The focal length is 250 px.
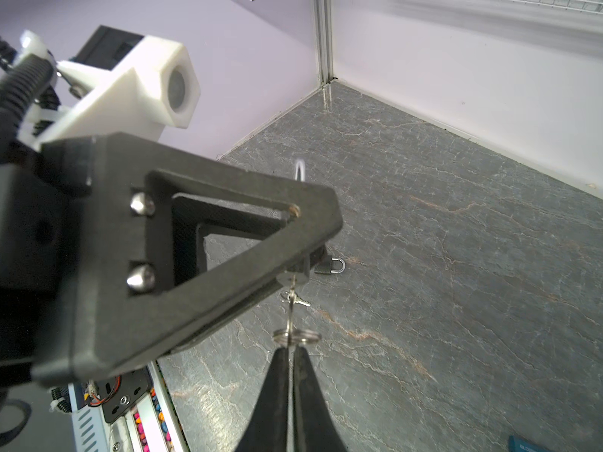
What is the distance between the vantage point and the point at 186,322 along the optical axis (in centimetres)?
6.7

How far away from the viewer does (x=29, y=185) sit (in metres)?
0.058

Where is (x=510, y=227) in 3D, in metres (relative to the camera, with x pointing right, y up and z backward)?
(0.343, -0.001, -0.437)

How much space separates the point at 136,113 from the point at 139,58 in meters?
0.023

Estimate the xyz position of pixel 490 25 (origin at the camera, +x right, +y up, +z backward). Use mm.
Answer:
(325, 327, -445)

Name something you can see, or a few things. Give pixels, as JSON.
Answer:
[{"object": "key", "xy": [291, 313]}]

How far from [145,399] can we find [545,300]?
0.592 meters

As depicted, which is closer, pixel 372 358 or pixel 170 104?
pixel 170 104

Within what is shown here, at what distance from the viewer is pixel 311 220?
0.280 feet

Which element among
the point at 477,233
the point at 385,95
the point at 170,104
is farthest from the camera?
the point at 385,95

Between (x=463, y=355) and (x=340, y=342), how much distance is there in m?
0.160

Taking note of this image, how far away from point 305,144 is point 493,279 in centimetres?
44.3

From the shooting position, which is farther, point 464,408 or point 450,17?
point 450,17

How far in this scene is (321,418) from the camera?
64 mm

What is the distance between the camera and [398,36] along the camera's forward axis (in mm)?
568

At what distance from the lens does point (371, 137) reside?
0.597 metres

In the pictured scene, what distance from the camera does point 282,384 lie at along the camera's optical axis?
73mm

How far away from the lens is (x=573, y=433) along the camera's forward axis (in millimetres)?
303
